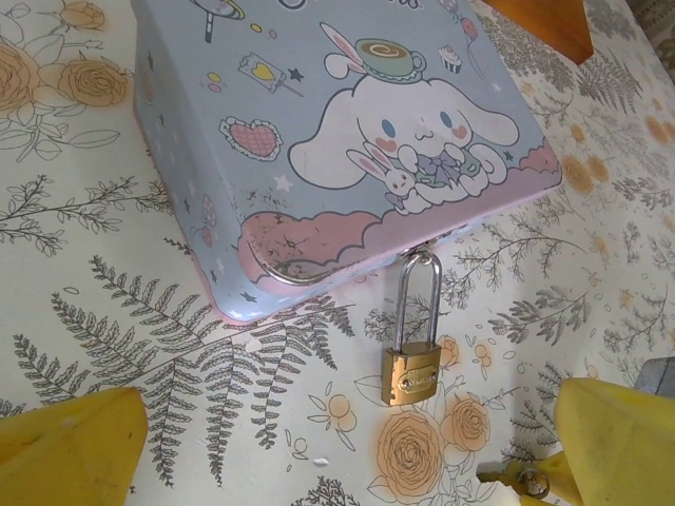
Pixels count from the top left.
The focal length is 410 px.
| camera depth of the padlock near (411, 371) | 19.1 cm |
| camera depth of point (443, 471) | 20.2 cm |
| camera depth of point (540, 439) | 23.7 cm |
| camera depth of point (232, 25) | 14.1 cm |
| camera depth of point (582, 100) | 42.0 cm |
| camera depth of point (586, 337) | 28.8 cm |
